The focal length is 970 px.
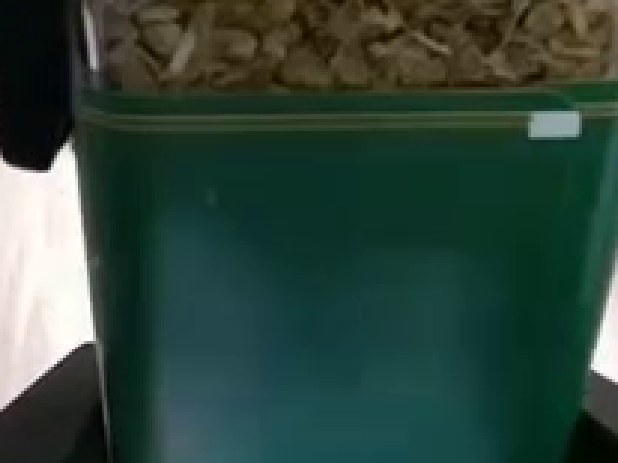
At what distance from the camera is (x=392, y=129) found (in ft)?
0.239

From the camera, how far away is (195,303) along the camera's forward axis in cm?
7.9

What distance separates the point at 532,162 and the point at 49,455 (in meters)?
0.044

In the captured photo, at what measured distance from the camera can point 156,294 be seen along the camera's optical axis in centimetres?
7.8

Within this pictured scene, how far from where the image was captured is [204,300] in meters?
0.079

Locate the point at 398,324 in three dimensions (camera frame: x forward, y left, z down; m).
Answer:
(0.081, -0.007, 0.008)

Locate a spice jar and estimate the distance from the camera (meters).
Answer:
(353, 282), 0.079 meters

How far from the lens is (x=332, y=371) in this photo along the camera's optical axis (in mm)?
83

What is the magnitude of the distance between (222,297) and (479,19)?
0.029m

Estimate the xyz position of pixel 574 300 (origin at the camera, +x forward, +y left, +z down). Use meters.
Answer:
(0.082, -0.022, 0.006)

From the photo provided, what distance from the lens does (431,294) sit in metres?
0.080

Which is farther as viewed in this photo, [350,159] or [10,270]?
[10,270]

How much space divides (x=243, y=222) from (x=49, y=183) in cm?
26.2

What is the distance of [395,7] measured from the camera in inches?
2.73

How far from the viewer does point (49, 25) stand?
0.268ft

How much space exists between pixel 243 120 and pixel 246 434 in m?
0.029
